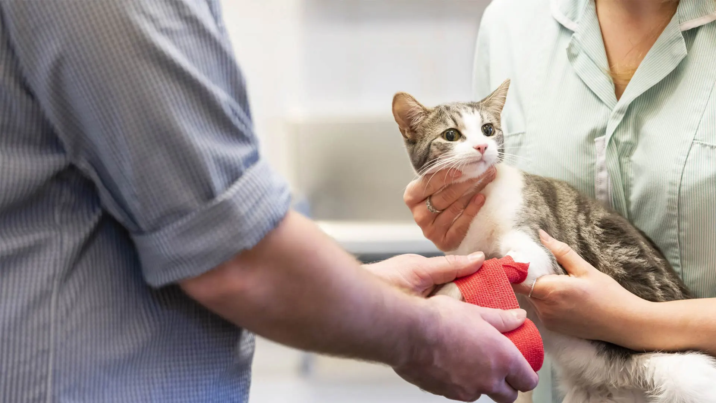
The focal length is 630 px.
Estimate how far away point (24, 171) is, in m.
0.59
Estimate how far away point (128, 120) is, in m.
0.56
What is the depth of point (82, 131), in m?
0.58
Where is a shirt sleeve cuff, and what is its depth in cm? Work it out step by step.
Location: (215, 228)
Endpoints: (144, 274), (286, 185)
Apparent size = √((286 − 144)² + (274 − 185)²) = 168 px
Physical size ≈ 15.5 cm
Distance from the camera = focal length × physical size ÷ apparent size = 630 × 15.5 ÷ 168 = 58.1 cm
